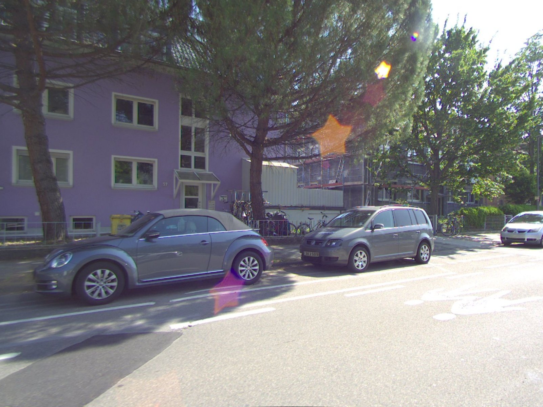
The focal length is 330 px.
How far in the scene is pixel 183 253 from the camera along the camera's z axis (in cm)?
602

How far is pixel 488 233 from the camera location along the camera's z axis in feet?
57.0

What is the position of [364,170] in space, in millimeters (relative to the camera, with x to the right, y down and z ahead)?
(6506, -2212, 22937)

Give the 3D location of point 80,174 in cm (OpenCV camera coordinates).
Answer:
(-810, -118, 1484)

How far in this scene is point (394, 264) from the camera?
8.54 metres

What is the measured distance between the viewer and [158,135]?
1639cm

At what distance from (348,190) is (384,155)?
3.86m

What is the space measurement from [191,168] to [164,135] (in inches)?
77.1

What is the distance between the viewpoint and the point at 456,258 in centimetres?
951

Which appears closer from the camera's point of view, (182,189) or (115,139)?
(115,139)

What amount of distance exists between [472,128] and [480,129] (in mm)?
823

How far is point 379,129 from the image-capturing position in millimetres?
11879

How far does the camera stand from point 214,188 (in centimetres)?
1739

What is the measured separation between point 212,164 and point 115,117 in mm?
4796

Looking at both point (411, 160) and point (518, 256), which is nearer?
point (518, 256)

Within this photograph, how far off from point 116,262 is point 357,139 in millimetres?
9112

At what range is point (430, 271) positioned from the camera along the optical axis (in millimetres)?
7471

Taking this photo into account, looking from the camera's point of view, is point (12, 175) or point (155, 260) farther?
point (12, 175)

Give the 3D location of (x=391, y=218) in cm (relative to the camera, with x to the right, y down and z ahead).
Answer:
(325, 41, 886)

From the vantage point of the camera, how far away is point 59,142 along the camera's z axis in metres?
14.5

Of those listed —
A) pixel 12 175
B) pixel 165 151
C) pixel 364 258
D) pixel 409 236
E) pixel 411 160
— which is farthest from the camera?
pixel 411 160

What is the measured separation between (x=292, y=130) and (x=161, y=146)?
811 centimetres

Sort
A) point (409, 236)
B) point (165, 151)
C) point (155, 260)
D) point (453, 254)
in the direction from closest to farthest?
point (155, 260) < point (409, 236) < point (453, 254) < point (165, 151)
